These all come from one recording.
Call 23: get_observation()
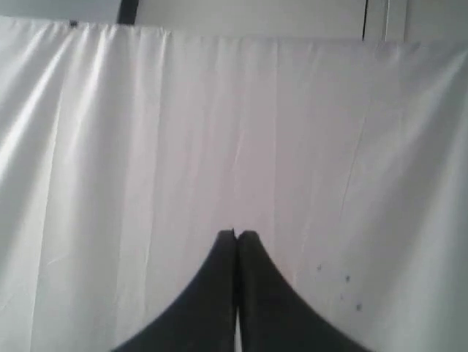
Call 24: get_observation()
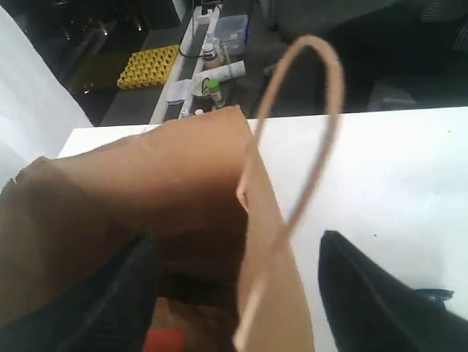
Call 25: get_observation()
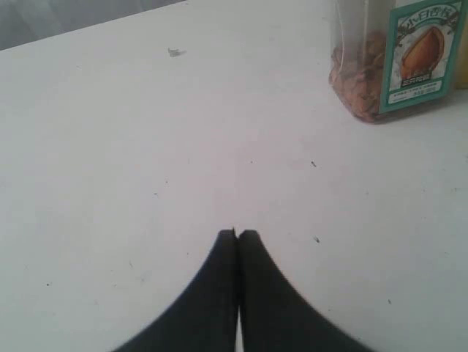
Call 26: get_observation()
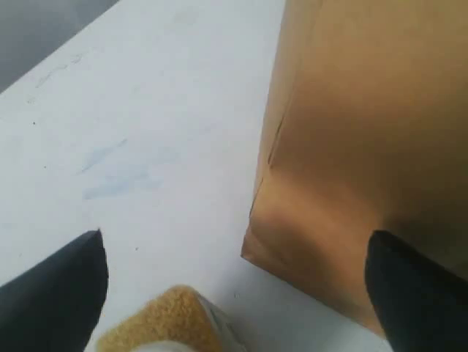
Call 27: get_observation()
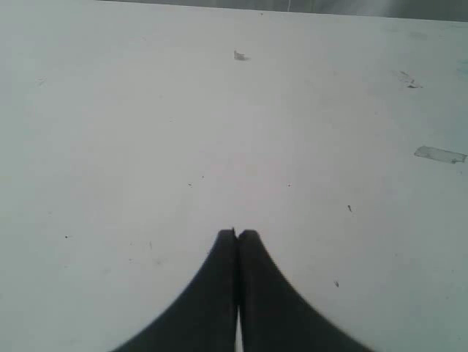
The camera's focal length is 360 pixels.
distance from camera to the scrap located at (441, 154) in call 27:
386 mm
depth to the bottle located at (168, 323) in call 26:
160 mm
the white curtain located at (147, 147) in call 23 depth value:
779 mm
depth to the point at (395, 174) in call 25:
289 mm
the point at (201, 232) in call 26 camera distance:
321 mm
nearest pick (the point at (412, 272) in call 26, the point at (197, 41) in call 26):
the point at (412, 272) in call 26
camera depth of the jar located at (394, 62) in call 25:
288 mm
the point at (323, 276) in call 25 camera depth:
241 mm
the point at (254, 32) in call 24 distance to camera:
2175 mm
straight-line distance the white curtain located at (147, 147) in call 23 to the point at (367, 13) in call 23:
618 mm
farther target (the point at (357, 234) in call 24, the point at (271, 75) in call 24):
the point at (271, 75) in call 24
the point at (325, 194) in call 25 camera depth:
289 mm
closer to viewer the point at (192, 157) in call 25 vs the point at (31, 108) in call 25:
the point at (192, 157) in call 25
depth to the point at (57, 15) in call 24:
2630 mm
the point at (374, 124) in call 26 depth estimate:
98 mm
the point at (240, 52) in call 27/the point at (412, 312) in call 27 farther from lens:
the point at (240, 52) in call 27
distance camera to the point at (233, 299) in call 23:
81 mm
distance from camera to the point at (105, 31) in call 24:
2793 mm
